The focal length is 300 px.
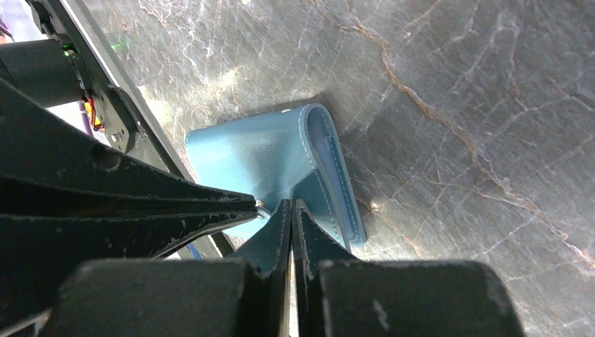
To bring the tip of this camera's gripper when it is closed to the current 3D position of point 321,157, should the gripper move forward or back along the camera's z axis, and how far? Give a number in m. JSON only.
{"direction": "back", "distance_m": 0.018}

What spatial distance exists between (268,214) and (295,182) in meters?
0.030

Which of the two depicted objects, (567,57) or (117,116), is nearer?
(567,57)

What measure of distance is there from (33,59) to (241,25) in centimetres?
25.5

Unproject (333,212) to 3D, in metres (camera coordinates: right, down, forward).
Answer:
(0.016, 0.019, 0.133)

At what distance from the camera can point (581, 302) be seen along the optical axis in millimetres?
96

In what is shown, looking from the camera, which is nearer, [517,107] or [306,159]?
[517,107]

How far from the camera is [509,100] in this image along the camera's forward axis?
0.087m

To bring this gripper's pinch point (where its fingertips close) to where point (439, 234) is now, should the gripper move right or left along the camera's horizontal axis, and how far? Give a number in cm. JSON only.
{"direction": "right", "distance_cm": 5.8}

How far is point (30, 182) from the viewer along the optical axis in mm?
63

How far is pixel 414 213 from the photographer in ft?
0.408

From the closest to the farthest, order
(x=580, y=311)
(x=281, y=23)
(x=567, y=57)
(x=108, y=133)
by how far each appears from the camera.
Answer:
1. (x=567, y=57)
2. (x=580, y=311)
3. (x=281, y=23)
4. (x=108, y=133)

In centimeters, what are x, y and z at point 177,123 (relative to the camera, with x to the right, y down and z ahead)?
(-9.4, -3.6, 23.8)

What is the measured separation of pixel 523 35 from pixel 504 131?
2.7 centimetres

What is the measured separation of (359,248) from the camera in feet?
0.509

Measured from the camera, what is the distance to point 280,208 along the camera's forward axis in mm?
124

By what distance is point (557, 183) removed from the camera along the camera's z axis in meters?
0.087

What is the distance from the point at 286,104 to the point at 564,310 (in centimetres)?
13.2

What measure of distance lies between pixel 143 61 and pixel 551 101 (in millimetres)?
250

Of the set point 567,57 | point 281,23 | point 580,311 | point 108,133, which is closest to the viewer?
point 567,57

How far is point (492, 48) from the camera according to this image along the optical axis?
0.277ft

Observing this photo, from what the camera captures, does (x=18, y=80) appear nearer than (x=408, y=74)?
No

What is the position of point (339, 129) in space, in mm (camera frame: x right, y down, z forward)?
(19, -18, 133)

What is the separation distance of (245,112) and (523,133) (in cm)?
12.9

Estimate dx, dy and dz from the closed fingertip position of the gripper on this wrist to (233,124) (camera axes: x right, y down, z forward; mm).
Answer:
(-32, -41, 9)

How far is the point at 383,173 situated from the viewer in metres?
0.127

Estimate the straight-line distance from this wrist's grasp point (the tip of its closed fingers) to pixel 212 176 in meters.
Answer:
0.058
